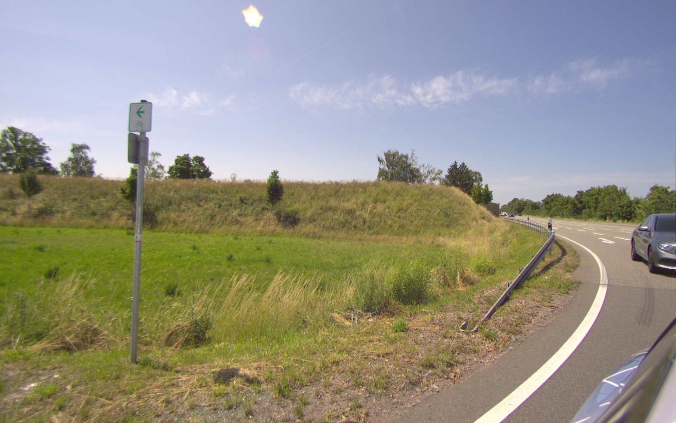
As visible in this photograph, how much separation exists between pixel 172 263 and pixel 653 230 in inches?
750

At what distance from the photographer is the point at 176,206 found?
41326 millimetres

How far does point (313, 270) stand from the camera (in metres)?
17.6

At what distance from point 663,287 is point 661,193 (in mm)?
72651

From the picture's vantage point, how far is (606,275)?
8.03 metres

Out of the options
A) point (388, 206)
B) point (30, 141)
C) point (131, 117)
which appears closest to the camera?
point (131, 117)

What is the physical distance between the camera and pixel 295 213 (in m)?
41.1

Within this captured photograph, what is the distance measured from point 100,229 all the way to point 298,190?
879 inches

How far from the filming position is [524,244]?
19567 mm

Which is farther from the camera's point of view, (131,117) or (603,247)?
(603,247)

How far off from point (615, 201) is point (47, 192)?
10407cm

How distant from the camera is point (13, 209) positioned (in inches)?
1563

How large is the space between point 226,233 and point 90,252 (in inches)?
670

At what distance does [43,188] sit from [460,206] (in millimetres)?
54634

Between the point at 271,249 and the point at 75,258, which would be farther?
the point at 271,249

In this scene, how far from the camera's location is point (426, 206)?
147ft

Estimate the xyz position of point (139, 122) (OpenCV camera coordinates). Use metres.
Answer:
(-2.04, -0.86, 3.67)

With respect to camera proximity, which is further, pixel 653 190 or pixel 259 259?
pixel 653 190

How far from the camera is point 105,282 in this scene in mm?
13545

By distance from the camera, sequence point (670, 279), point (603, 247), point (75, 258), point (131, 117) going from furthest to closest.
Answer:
point (75, 258) > point (603, 247) > point (670, 279) > point (131, 117)

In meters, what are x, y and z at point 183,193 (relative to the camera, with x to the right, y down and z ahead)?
(-18.83, -1.69, 43.88)

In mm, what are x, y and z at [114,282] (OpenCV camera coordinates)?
(-8466, 2783, 13526)

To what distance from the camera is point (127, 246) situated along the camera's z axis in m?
23.8
